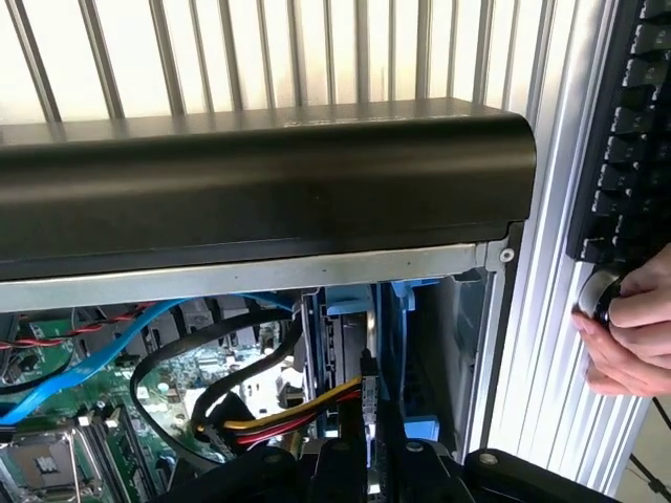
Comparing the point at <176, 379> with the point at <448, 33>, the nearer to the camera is the point at <448, 33>.
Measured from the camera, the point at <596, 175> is 11 inches away.
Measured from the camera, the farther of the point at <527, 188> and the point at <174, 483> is the point at <174, 483>.
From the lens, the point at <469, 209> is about 5 inches away.
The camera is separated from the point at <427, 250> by 5 inches.
